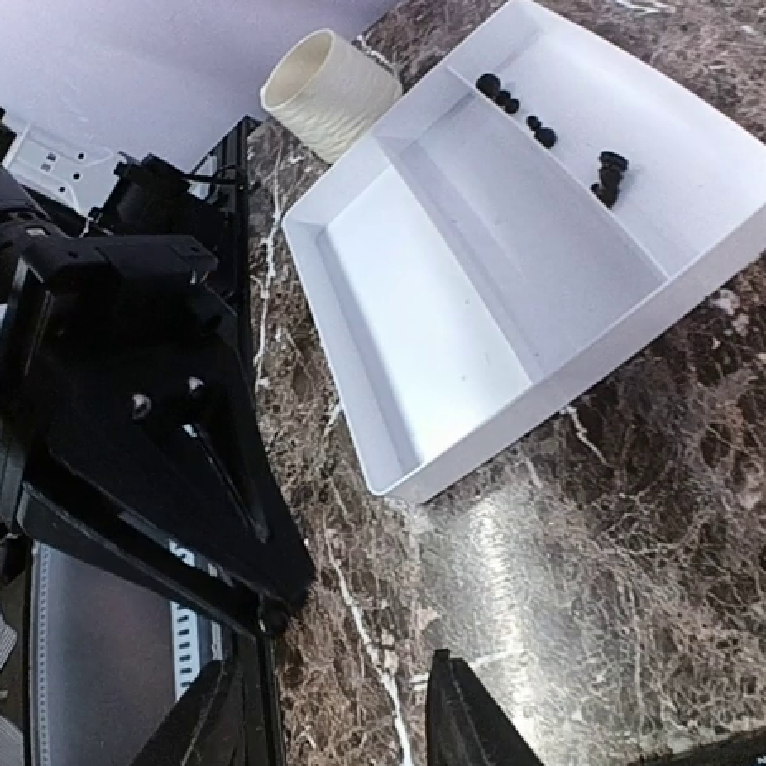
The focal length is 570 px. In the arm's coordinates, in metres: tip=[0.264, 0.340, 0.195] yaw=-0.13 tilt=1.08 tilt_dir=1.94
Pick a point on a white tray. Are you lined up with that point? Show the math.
White tray: pixel (482, 333)
Spot straight below the gripper: (610, 645)
Offset right in the picture ≈ -0.048 m
Offset up in the picture ≈ 0.175 m
Picture right, in the arm's axes = (cos(yaw), sin(yaw)) = (cos(-0.13), sin(-0.13)) = (0.992, -0.130)
Picture up, in the arm's axes = (-sin(yaw), cos(yaw)) = (0.130, 0.992)
Move = offset right × picture right + offset up × picture up = -0.048 × (0.992, -0.130) + 0.175 × (0.130, 0.992) = (-0.025, 0.180) m
Goal = tip + move = (0.264, 0.340) + (-0.025, 0.180) = (0.239, 0.520) m
Length of the move = √((-0.025)² + 0.180²) = 0.182 m
Lined up (within 0.02 m)? 0.182 ≥ 0.02, so no
